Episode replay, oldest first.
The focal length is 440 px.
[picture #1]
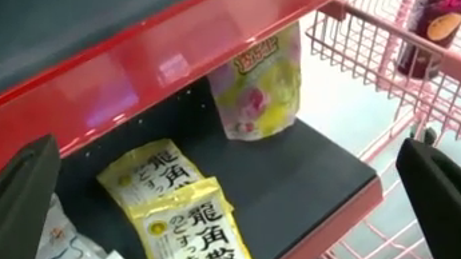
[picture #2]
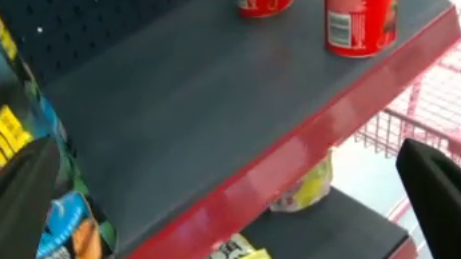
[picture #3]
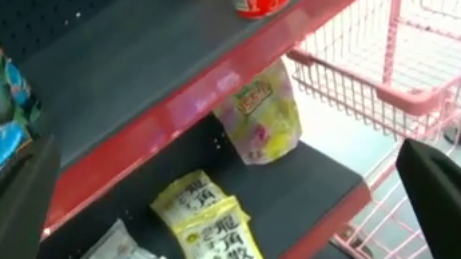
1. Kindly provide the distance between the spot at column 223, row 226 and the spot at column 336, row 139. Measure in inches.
35 inches
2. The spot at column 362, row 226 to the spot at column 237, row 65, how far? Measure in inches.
37 inches
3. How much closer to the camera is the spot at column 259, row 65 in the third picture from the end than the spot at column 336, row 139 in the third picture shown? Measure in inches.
36 inches
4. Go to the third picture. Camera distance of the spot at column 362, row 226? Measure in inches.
51 inches
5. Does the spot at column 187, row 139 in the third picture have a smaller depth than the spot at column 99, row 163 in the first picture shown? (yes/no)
no
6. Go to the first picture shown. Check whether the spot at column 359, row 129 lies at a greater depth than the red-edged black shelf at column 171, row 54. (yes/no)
yes
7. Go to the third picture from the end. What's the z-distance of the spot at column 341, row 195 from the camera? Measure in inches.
26 inches
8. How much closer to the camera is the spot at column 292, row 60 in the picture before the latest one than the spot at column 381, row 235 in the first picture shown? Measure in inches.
25 inches
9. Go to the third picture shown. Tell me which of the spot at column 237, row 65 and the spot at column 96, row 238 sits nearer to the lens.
the spot at column 237, row 65
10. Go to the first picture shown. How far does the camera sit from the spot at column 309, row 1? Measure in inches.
12 inches
